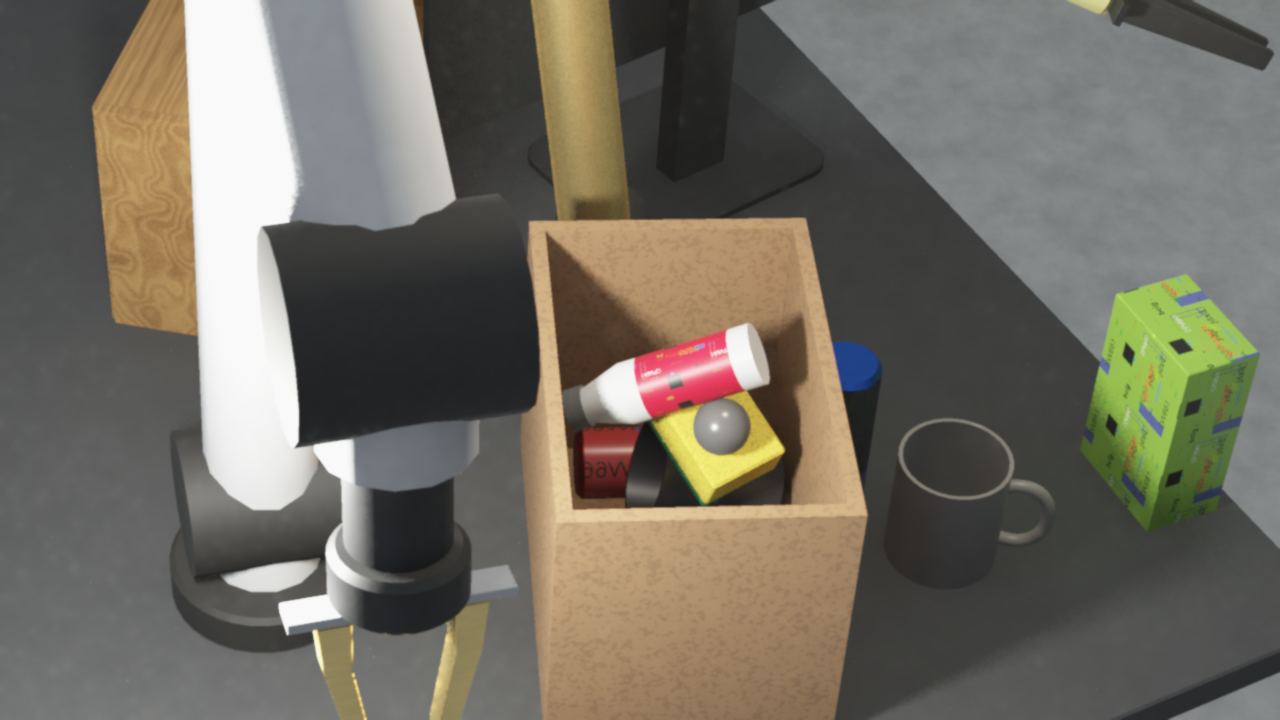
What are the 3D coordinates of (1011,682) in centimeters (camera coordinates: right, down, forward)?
(26.5, 23.0, 194.6)

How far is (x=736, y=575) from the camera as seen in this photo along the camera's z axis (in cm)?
177.9

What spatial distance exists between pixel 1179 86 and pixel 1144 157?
170 mm

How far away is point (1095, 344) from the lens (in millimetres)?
3204

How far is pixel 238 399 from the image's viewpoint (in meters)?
1.77

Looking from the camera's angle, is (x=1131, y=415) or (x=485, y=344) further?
(x=1131, y=415)

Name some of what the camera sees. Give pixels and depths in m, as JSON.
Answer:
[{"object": "ball", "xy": [721, 427], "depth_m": 1.866}, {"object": "box", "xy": [1168, 401], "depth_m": 1.990}]

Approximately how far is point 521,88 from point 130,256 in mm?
335

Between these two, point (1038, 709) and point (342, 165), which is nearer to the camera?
point (342, 165)

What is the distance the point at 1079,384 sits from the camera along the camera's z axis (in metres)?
2.18

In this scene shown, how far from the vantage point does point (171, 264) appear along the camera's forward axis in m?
2.12

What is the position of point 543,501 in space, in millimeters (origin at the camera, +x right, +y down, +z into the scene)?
(-65, 96, 1850)

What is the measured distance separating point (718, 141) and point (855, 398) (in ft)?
1.40

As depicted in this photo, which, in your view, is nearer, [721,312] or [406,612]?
[406,612]

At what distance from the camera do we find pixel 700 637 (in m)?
1.82

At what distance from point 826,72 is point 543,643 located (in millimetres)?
1819

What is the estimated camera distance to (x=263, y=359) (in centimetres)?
173.6

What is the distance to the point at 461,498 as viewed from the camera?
205.0cm
